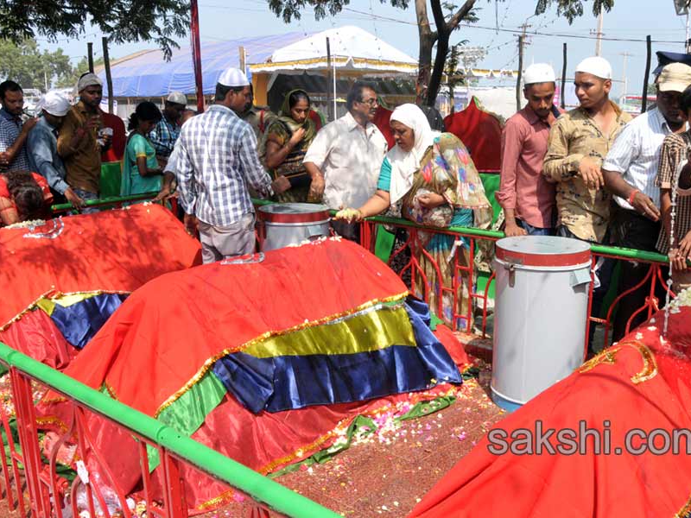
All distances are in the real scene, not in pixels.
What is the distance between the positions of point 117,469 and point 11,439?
483 mm

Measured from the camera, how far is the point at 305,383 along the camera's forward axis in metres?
3.70

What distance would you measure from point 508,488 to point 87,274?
380cm

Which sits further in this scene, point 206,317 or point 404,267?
point 404,267

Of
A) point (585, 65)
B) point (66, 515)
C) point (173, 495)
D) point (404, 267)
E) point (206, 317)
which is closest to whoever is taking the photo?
point (173, 495)

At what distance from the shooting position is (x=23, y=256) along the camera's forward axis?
472cm

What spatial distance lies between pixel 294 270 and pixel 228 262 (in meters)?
0.37

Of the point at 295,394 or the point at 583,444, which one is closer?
the point at 583,444

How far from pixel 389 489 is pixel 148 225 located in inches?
124

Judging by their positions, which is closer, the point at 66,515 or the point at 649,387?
the point at 649,387

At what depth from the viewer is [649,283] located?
4.16 metres

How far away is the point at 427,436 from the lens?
12.5 feet

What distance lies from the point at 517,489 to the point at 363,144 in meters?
3.91

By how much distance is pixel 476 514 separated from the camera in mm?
1978

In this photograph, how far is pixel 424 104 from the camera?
28.5 feet

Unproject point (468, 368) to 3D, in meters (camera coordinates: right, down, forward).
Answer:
(0.82, 0.73, 4.59)

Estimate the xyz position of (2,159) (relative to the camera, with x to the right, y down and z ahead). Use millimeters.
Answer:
(-2996, -871, 6124)

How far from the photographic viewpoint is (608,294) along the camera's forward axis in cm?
506

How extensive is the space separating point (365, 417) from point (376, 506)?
0.73 metres

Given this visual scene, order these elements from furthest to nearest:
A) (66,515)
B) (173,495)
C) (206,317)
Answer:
(206,317)
(66,515)
(173,495)

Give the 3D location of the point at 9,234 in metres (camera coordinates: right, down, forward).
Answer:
(-2.29, -0.17, 4.79)

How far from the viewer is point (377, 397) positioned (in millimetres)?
3993

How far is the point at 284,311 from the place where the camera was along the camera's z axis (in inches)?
149
